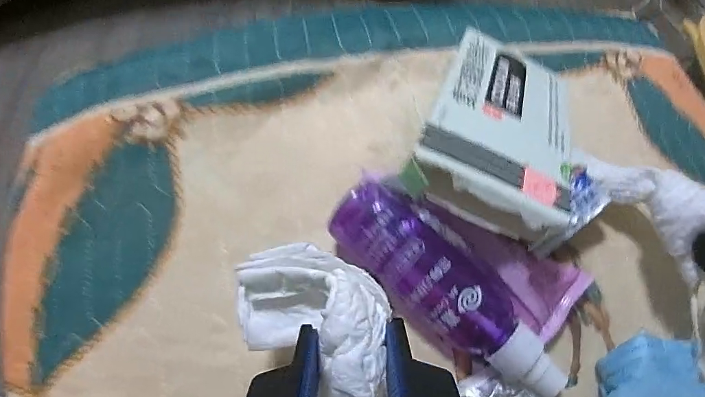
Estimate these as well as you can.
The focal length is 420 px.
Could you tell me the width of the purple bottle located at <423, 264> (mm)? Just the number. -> 35
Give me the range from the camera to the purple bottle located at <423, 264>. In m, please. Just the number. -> 0.168
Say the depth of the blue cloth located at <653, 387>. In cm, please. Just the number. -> 14.3
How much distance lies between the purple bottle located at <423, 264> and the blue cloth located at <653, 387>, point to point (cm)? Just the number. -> 12.1
